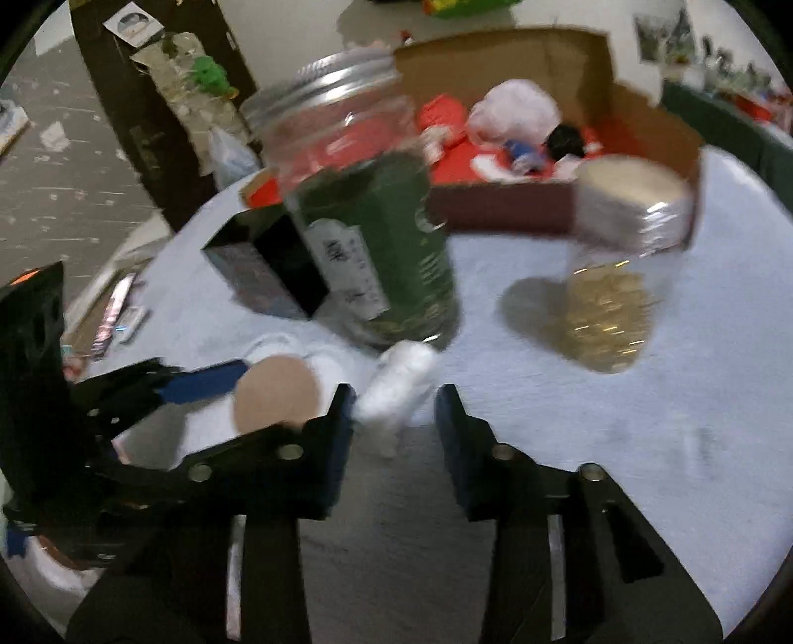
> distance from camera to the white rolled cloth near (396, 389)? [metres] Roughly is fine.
About 0.11 metres.
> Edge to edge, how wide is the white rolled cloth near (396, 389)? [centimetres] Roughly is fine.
About 2 centimetres.
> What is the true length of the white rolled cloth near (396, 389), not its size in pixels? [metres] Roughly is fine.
About 0.04 metres.
